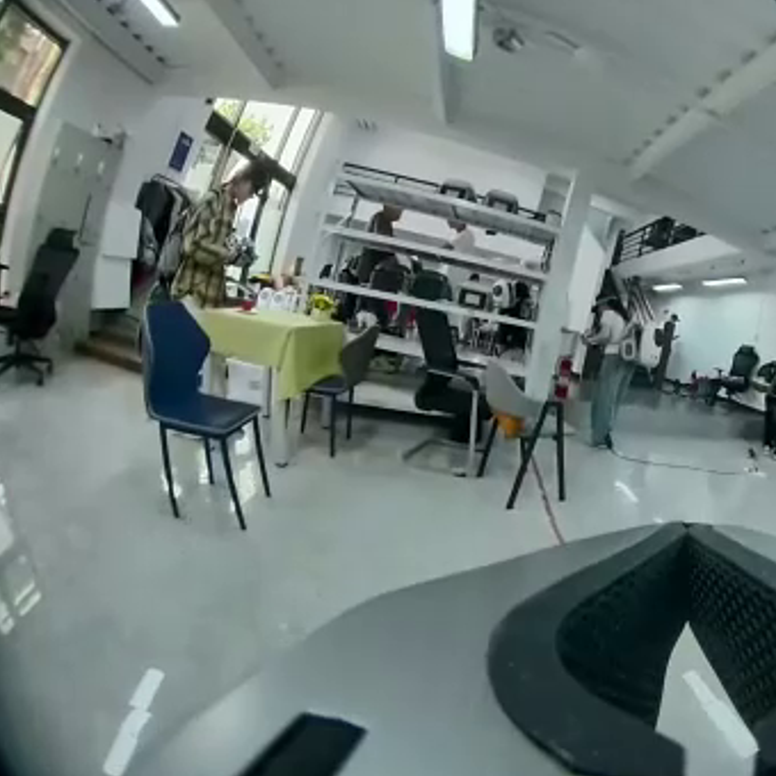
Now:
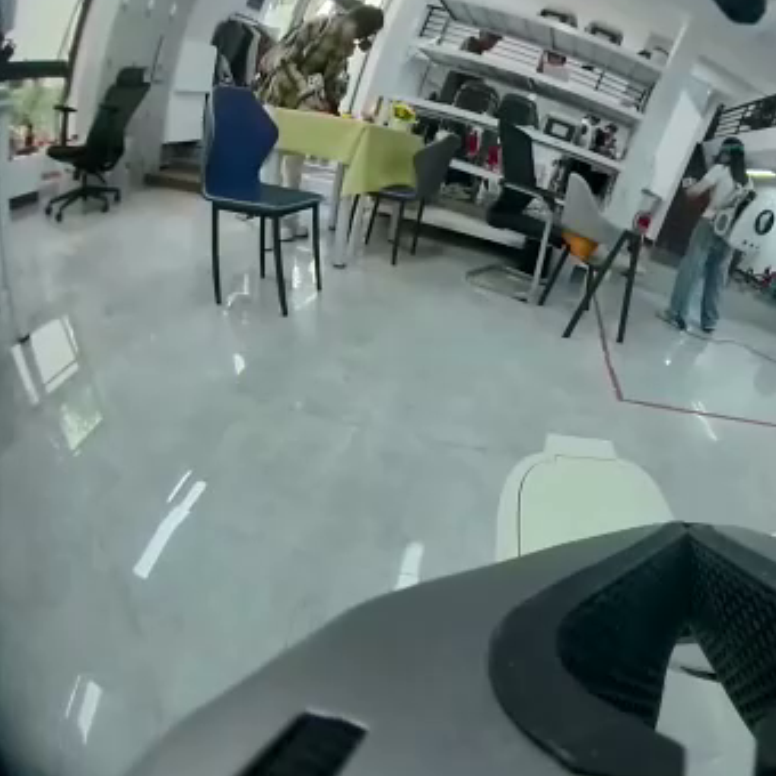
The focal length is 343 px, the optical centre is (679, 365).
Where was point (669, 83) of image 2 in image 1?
[567, 238]
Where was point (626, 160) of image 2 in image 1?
[539, 318]
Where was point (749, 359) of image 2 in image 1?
[689, 476]
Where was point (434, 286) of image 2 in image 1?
[375, 475]
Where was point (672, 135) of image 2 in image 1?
[579, 277]
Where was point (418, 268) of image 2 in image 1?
[357, 456]
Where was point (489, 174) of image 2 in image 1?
[411, 349]
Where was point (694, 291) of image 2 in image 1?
[621, 415]
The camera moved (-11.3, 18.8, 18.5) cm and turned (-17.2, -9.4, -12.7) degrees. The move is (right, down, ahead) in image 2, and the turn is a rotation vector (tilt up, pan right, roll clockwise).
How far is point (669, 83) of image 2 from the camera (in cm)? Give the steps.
Match in image 1: (567, 238)
Lens distortion: too large to triangulate
Depth ≈ 236.5 cm
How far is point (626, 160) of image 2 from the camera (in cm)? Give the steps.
Match in image 1: (539, 318)
Lens distortion: too large to triangulate
Depth ≈ 249.6 cm
